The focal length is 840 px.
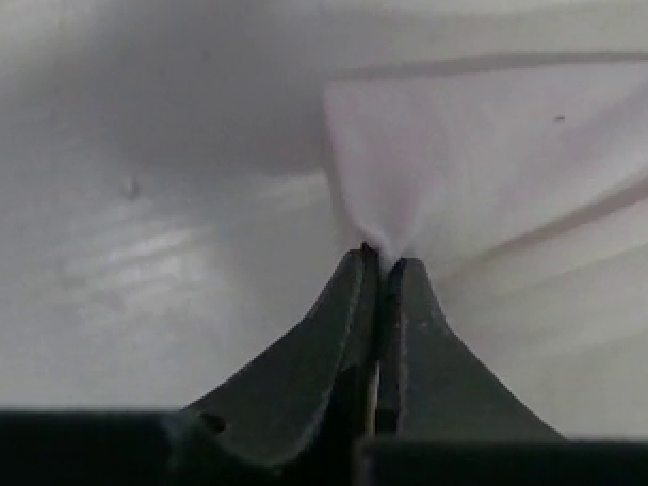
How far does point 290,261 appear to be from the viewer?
21.4 centimetres

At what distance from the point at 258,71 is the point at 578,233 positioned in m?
0.089

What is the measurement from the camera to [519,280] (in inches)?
8.32

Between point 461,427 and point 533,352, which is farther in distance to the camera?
point 533,352

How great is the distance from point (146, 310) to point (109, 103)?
0.052 metres

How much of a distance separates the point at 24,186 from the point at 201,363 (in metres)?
0.062

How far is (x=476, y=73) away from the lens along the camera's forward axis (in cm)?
20.3

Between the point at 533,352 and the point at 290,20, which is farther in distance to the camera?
the point at 533,352

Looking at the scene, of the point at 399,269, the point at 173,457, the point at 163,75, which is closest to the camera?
the point at 173,457

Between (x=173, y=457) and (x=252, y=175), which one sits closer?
(x=173, y=457)

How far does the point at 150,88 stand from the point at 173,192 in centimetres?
2.5

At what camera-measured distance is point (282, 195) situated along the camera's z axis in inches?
8.14

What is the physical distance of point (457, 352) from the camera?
0.099 m

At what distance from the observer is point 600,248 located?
210 mm

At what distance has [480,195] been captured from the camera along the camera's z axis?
7.77 inches

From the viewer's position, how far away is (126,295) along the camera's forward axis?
20.9 cm

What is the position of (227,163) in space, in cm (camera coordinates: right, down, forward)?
(-2.2, -1.9, 20.1)

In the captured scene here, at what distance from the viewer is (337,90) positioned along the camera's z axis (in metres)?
0.196

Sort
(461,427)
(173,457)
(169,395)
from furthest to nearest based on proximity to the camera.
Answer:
(169,395)
(461,427)
(173,457)

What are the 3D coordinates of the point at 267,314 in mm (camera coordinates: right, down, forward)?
(-14, 18, 218)

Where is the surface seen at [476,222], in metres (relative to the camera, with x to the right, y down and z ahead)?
(0.037, -0.005, 0.198)

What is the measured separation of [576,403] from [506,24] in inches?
4.61

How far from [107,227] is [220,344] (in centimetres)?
4.2
